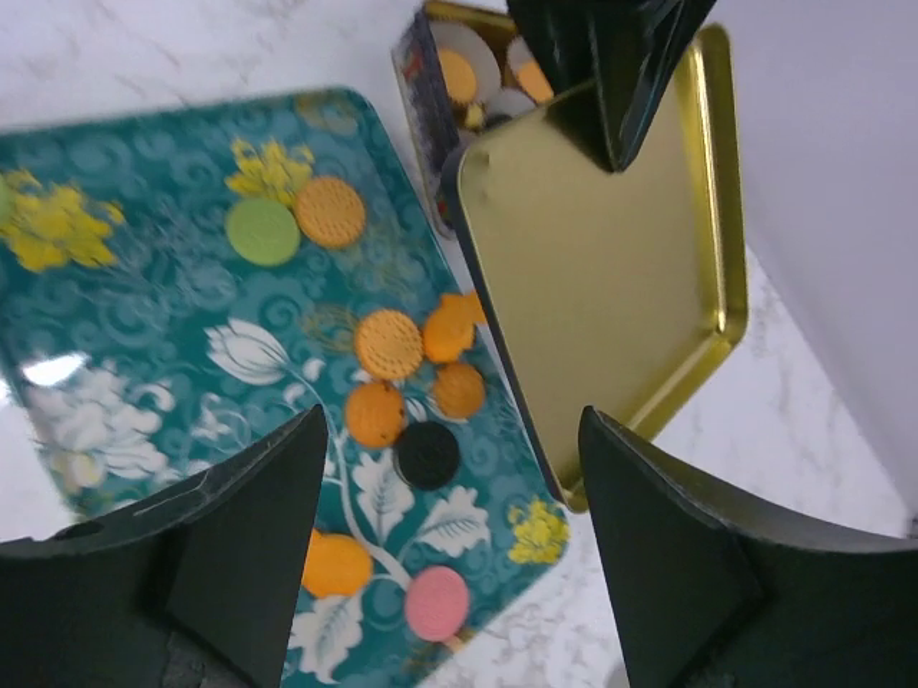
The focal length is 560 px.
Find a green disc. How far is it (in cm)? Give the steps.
Position in the image: (263, 232)
Opposite edges: (235, 204), (290, 258)
Size in the image = √((290 − 235)² + (258 − 204)²) = 77 px
True size ≈ 4.6 cm
Distance = focal length × true size ÷ size in the image = 560 × 4.6 ÷ 77 = 33.5 cm
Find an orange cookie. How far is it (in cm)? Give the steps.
Position in the image: (375, 409)
Opposite edges: (370, 384), (380, 447)
Size in the image = √((380 − 370)² + (447 − 384)²) = 64 px
True size ≈ 4.1 cm
Distance = focal length × true size ÷ size in the image = 560 × 4.1 ÷ 64 = 35.9 cm
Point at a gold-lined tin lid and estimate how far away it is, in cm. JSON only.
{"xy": [610, 275], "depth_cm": 26.7}
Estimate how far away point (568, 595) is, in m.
0.421
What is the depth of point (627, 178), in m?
0.260
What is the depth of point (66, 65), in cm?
32.4
